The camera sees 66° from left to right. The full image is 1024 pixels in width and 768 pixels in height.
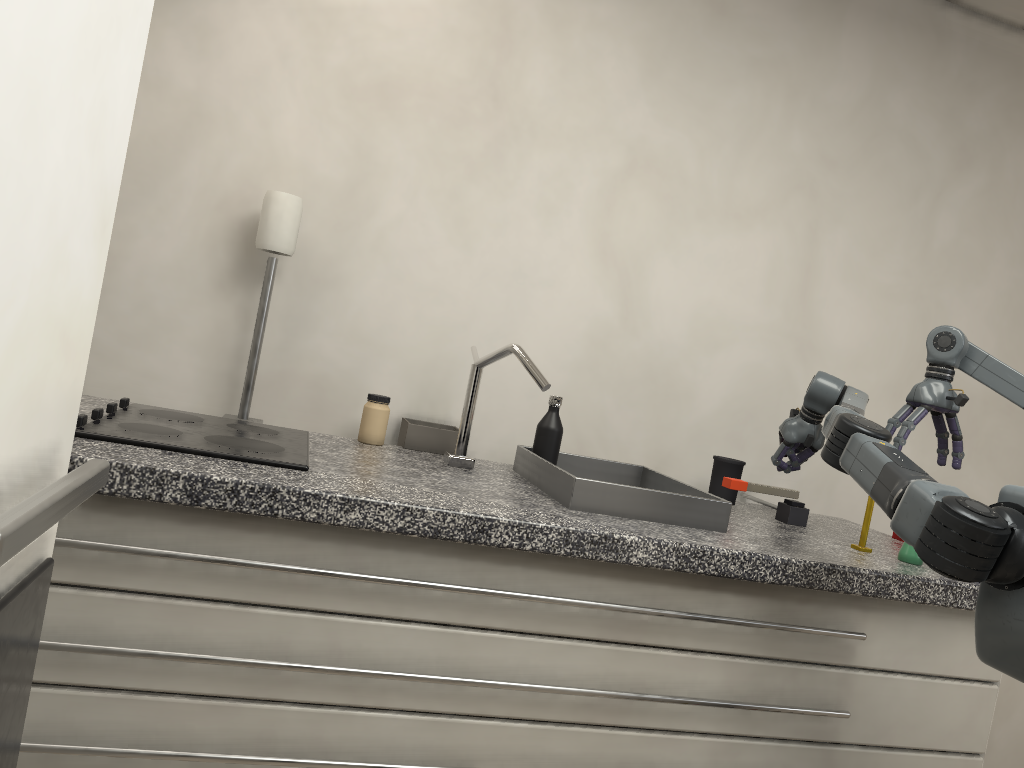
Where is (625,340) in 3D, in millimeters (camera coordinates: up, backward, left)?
(133, -2417, -348)

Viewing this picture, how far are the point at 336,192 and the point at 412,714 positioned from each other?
1.375 meters

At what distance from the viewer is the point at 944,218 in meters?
2.673

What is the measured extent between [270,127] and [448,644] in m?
1.443

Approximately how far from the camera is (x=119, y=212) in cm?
204.4

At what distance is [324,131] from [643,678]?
5.263 feet

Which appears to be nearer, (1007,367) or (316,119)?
(1007,367)

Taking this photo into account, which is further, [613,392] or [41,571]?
[613,392]

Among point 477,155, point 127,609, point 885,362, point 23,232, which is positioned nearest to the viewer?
point 23,232

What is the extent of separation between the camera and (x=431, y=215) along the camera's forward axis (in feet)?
7.360

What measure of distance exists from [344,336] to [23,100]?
5.091 ft

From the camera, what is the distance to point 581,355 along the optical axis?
2385 millimetres

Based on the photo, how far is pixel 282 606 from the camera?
4.597 ft

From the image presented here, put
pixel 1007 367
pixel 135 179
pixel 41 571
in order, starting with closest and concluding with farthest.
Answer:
pixel 41 571 < pixel 1007 367 < pixel 135 179

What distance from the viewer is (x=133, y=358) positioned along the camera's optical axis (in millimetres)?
2076

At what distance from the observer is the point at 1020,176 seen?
2738mm

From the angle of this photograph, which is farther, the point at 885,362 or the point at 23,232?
the point at 885,362

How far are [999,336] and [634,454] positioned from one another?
4.653 feet

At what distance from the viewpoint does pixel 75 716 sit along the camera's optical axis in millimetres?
1326

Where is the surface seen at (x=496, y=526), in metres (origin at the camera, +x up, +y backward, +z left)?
(-0.260, -1.438, 0.028)

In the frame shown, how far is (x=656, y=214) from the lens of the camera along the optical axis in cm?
241.3

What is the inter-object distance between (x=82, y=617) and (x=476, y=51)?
1.738 m

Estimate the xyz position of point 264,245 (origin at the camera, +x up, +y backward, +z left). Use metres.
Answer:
(0.350, -1.994, 0.626)
